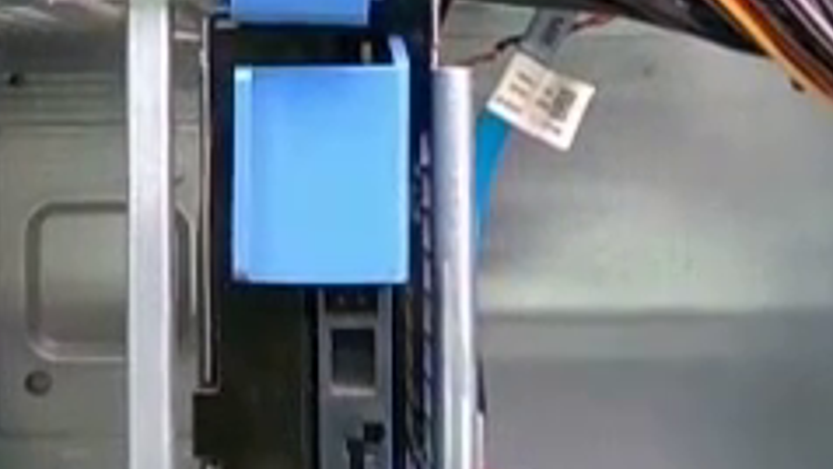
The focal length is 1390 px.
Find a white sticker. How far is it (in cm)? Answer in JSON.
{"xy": [537, 99], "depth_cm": 26.9}
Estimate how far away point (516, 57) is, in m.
0.27
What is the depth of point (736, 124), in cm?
32.3
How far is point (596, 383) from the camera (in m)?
0.32
